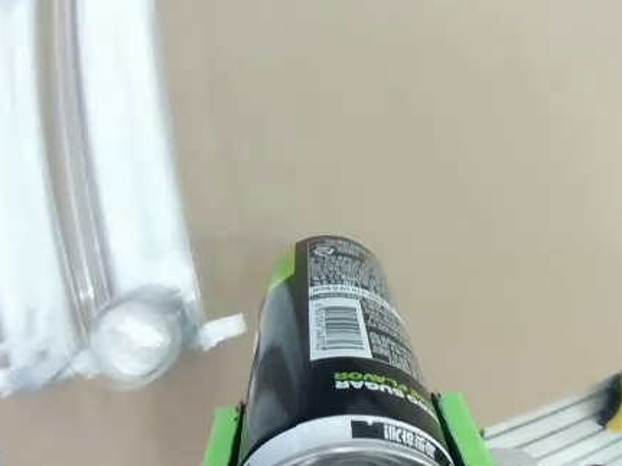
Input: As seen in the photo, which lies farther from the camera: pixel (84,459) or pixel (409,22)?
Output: pixel (409,22)
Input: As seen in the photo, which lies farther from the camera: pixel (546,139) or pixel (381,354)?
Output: pixel (546,139)
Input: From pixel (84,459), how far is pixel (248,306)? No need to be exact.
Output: about 0.21 meters
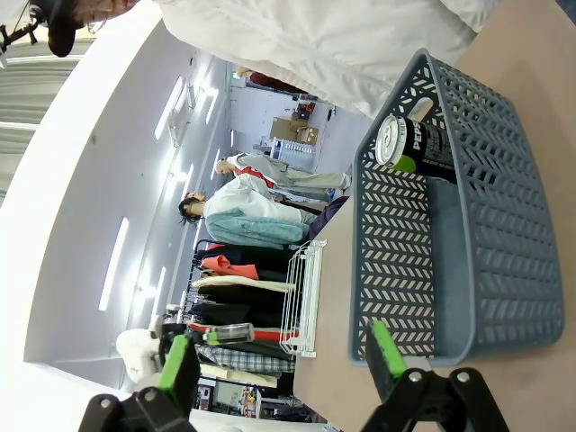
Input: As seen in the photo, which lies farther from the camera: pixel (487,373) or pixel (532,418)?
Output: pixel (487,373)
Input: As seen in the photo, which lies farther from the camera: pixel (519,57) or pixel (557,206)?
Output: pixel (519,57)
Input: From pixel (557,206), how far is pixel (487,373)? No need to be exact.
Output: about 0.22 meters
